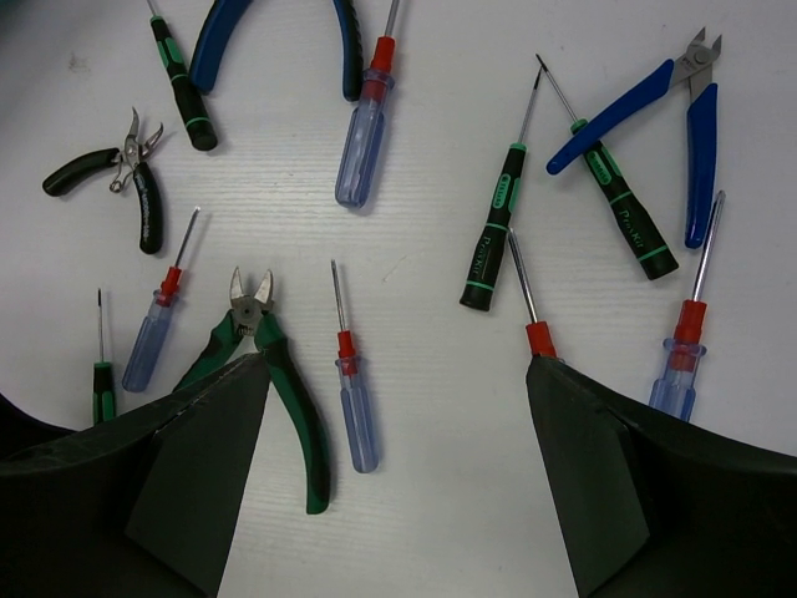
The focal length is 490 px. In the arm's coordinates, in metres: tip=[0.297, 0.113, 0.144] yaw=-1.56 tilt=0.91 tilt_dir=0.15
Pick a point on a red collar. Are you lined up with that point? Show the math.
Red collar: at (346, 345)
Where the gripper would land if lowered straight down: (440, 343)
Gap right in the picture ≈ -0.054 m
Gap up in the picture ≈ -0.001 m
Picture right, in the arm's axes = (cos(yaw), sin(yaw)) = (cos(-1.56), sin(-1.56)) = (0.011, -1.000)
Picture up, in the arm's axes = (-sin(yaw), cos(yaw)) = (1.000, 0.011)
Move = gap right * picture right + gap up * picture up = -0.054 * (0.011, -1.000) + (-0.001) * (1.000, 0.011) = (-0.002, 0.054) m
Goal = tip + move = (0.297, 0.113) + (-0.002, 0.054) = (0.295, 0.167) m
Distance to move = sqrt((-0.002)^2 + 0.054^2) = 0.054 m
Lined up (within 0.02 m)? 0.054 >= 0.02, so no
